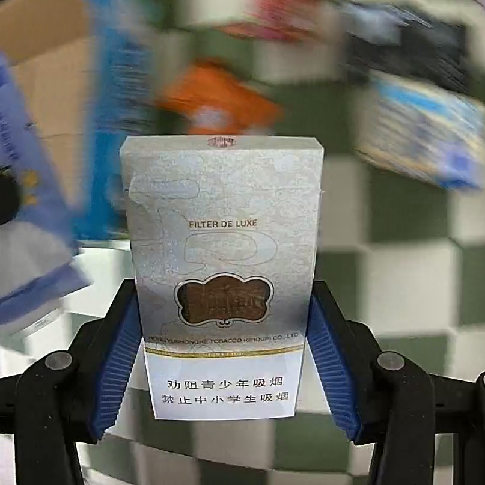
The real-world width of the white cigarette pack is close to 0.052 m.
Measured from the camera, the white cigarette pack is 0.101 m away.
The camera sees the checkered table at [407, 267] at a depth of 0.206 m.
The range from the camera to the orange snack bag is 0.256 m.
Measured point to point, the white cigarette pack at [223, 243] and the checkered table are 0.158 m apart.
